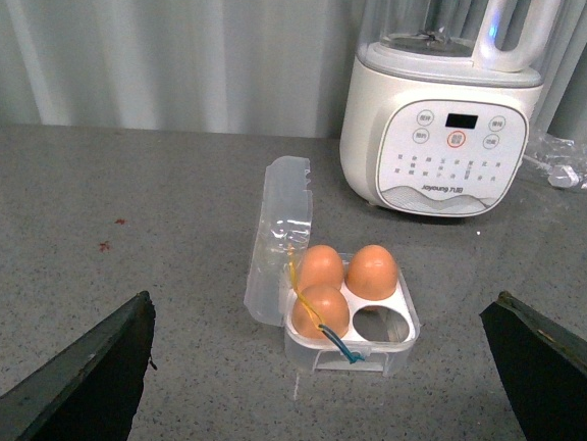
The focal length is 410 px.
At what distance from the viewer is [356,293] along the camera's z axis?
1.079 feet

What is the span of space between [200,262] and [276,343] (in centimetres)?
12.5

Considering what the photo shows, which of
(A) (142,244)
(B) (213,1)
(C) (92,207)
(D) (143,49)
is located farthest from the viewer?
(D) (143,49)

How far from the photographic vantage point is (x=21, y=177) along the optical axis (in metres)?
0.54

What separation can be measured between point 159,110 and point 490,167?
536mm

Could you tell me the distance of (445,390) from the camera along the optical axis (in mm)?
299

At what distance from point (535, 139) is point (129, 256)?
63.0 cm

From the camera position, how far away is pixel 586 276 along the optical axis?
434 mm

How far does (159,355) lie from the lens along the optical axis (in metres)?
0.30

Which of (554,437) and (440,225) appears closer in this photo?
(554,437)

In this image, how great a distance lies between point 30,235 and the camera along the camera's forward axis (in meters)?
0.42

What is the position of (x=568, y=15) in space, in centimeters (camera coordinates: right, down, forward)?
(40.0, -29.8, 59.9)

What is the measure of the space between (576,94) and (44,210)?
2.678 ft

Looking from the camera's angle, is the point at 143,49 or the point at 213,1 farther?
the point at 143,49

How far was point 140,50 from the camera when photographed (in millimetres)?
647

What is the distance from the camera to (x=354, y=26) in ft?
2.06

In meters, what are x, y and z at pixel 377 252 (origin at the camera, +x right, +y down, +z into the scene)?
(0.069, 0.026, 0.336)

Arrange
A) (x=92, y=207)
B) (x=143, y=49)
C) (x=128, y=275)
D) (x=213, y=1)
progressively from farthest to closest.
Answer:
1. (x=143, y=49)
2. (x=213, y=1)
3. (x=92, y=207)
4. (x=128, y=275)

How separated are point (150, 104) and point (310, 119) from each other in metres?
0.28

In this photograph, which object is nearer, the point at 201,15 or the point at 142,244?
the point at 142,244

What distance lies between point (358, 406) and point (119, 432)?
23.2 centimetres

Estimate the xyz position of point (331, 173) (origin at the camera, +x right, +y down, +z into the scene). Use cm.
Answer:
(5.7, -7.0, 60.7)

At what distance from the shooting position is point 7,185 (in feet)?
1.69
